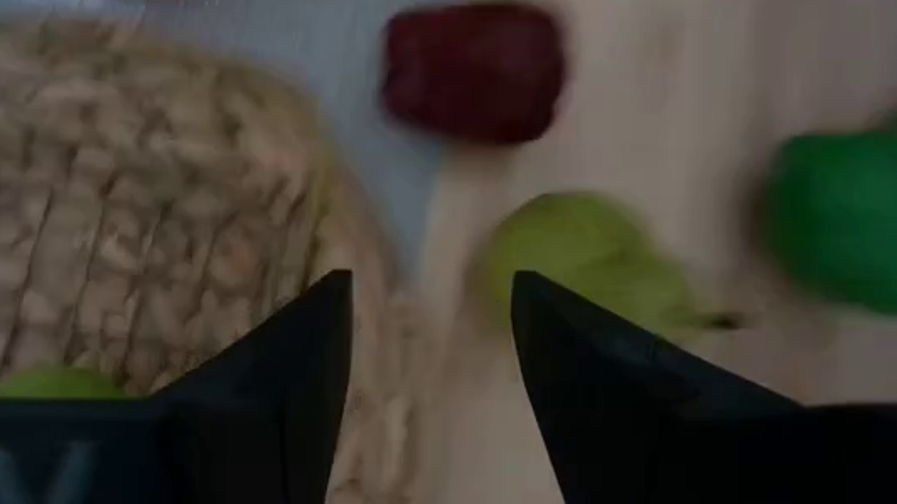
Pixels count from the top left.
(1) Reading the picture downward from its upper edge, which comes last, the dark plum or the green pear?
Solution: the green pear
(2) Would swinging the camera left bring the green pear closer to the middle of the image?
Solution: no
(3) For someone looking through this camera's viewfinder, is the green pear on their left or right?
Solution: right
